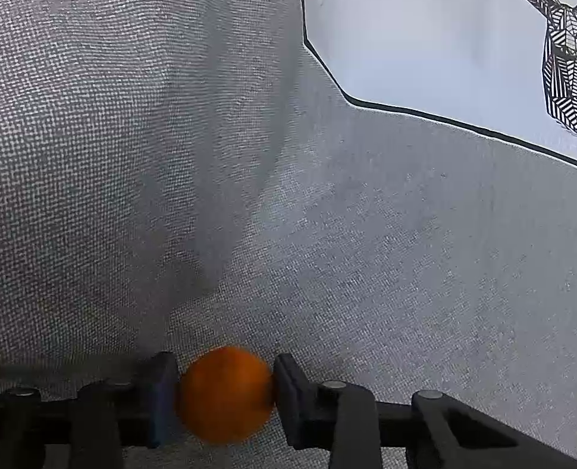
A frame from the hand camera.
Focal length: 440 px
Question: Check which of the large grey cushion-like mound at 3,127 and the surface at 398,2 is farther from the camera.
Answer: The surface at 398,2.

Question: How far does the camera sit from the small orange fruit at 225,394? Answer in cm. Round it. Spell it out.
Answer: Thirteen centimetres.

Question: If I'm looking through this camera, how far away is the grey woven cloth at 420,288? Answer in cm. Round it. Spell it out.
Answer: Nineteen centimetres.

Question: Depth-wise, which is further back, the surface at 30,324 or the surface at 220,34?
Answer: The surface at 220,34.

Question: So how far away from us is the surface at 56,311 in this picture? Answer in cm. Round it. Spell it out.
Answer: Ten centimetres.

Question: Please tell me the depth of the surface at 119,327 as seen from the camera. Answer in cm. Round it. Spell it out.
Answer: Twelve centimetres.

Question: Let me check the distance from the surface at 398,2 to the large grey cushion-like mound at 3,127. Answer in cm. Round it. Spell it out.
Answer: Twenty-six centimetres.

